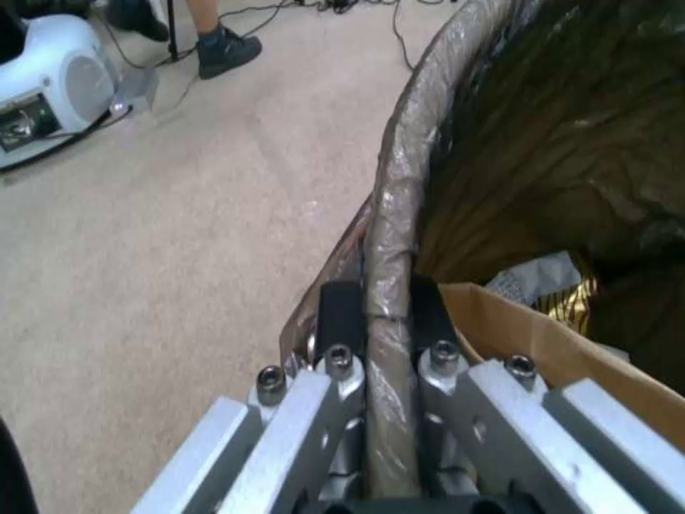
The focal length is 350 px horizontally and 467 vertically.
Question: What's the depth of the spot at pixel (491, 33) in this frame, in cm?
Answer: 13.4 cm

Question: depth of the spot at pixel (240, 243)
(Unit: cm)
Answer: 81.0 cm

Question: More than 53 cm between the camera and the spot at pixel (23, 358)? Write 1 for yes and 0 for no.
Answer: 1

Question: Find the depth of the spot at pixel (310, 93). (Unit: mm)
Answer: 1177 mm

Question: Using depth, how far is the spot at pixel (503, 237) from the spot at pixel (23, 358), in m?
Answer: 0.890 m

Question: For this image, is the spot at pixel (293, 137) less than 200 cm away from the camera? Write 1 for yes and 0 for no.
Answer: 1

